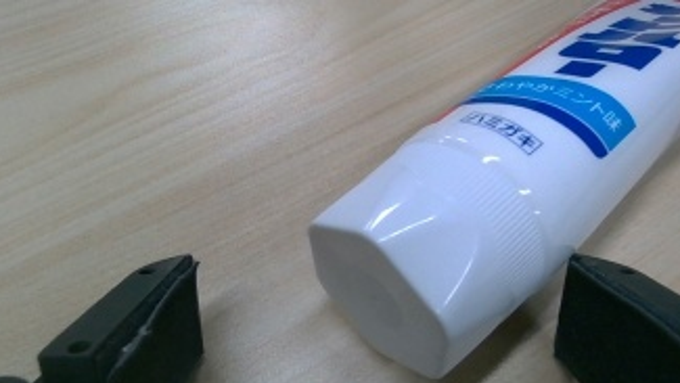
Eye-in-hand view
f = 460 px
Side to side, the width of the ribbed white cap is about 4.3 cm.
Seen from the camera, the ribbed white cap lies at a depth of 7.6 cm.
